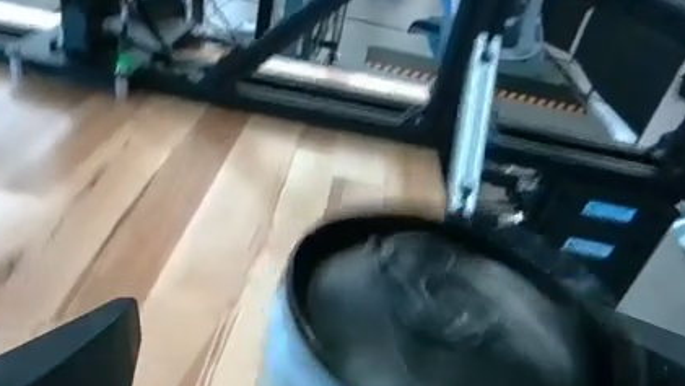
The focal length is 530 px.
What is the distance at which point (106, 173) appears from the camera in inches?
15.00

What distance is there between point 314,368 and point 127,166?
0.366 metres

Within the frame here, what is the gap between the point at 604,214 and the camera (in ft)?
1.836

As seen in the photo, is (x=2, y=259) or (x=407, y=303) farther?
(x=2, y=259)

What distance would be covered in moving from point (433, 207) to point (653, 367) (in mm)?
350

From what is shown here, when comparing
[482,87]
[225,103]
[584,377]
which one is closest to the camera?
[584,377]

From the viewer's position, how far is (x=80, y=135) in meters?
0.420

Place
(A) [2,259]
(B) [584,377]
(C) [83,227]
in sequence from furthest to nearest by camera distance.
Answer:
(C) [83,227], (A) [2,259], (B) [584,377]

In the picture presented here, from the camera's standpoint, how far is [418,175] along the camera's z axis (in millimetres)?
472

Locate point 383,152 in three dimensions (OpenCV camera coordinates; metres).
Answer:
(0.036, -0.037, 0.499)

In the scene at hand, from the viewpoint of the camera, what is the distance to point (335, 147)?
1.613ft

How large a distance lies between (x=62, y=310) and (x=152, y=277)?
0.171ft

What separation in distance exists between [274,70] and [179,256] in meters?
0.288

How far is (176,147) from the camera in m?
0.435

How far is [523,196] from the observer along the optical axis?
0.560 meters

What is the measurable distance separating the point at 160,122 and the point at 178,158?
67 mm

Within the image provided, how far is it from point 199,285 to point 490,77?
11.64 inches

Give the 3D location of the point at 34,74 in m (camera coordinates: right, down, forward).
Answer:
(-0.303, -0.117, 0.499)

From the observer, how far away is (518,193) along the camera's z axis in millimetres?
559

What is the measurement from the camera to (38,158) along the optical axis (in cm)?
38.0

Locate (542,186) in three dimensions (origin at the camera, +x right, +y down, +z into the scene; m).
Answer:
(0.200, -0.005, 0.553)
